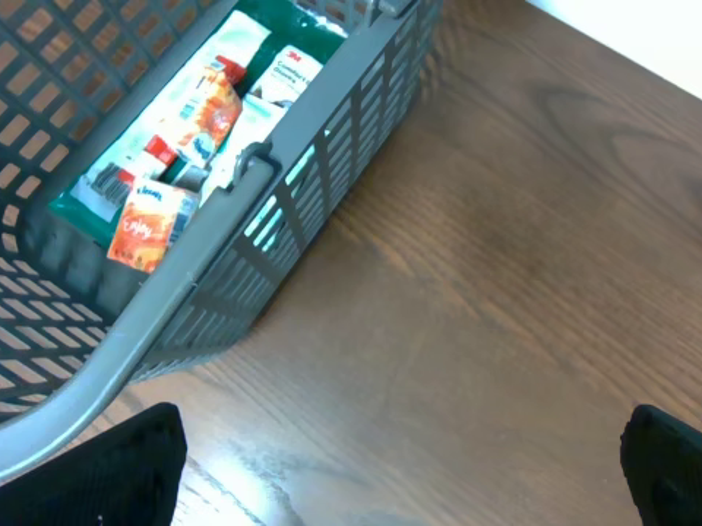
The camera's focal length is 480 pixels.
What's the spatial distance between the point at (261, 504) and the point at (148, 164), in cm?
That's roughly 31.8 cm.

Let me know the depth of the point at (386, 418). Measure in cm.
Around 43.4 cm.

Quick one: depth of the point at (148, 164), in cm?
I'd say 44.6 cm.

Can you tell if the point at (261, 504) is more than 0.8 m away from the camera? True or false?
False.

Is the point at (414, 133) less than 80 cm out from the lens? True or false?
True.

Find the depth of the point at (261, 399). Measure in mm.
About 444 mm from the camera.

